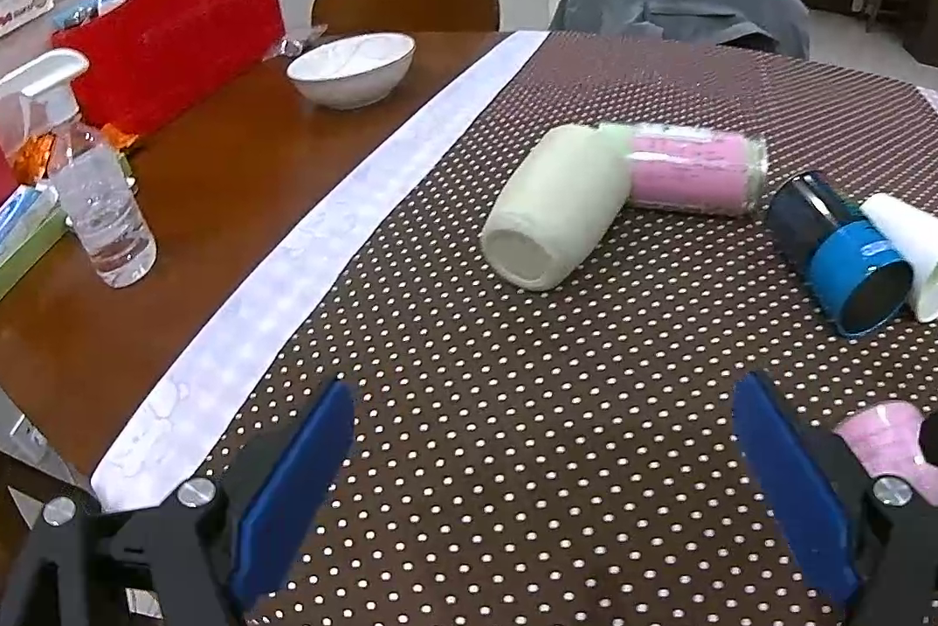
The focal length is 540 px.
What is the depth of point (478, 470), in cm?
25.3
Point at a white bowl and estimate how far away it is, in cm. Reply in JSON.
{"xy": [334, 86], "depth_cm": 58.2}
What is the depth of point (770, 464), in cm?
9.1
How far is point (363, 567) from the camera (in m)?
0.207
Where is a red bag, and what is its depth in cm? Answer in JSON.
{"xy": [203, 20], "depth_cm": 69.1}
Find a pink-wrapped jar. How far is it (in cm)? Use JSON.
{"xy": [684, 170], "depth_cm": 38.5}
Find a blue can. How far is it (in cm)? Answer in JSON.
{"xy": [858, 276], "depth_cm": 28.1}
